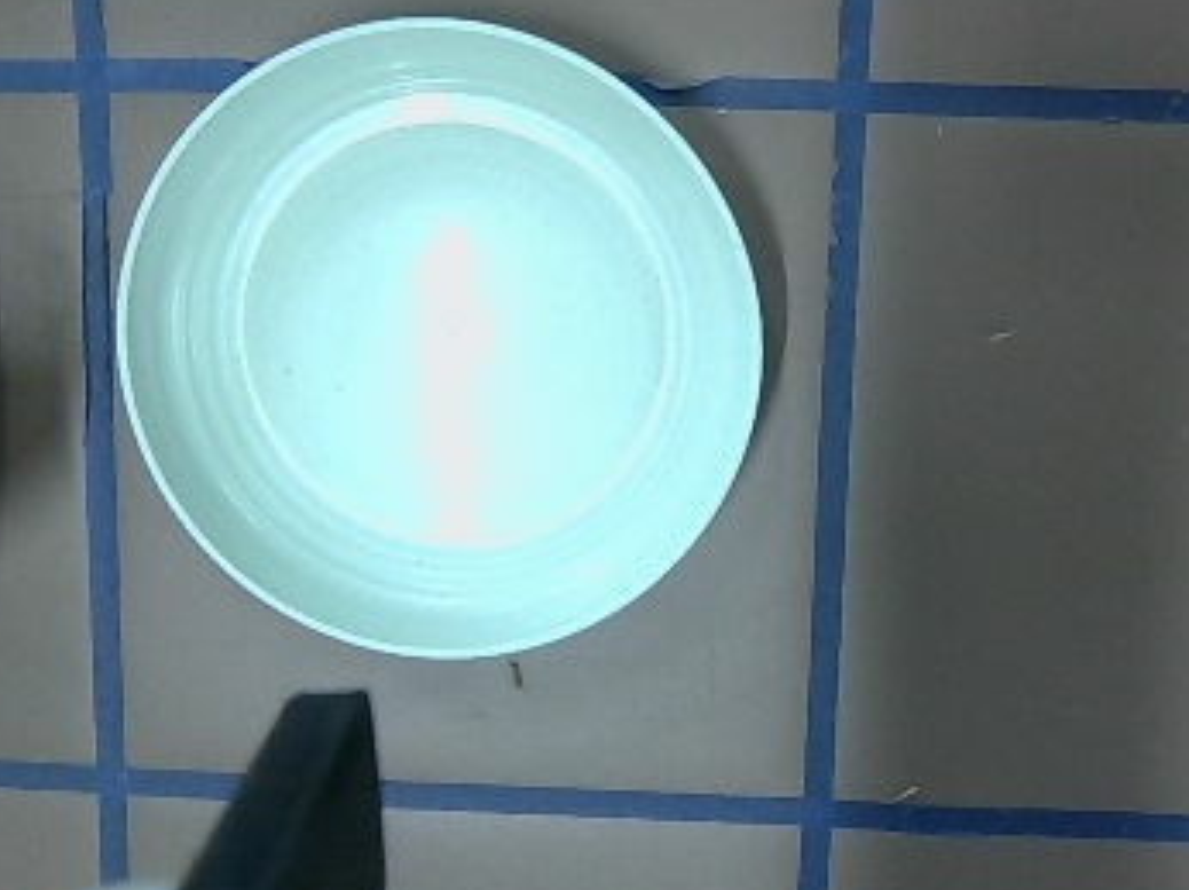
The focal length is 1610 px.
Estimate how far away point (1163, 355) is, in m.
0.509
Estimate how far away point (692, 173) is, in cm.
48.3
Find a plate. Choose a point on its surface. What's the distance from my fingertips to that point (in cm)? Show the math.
Where the fingertips would meet: at (858, 721), depth ≈ 15.9 cm
Plate: at (445, 310), depth ≈ 50.9 cm
Ahead = object depth - fingertip depth = 50.9 - 15.9 = 35.0 cm
Right of the fingertips ≈ -10.6 cm
Down from the fingertips ≈ -4.5 cm
Straight-line distance = √(ahead² + right² + down²) = √(35.0² + (-10.6)² + (-4.5)²) = 36.8 cm
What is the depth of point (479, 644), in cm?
51.3
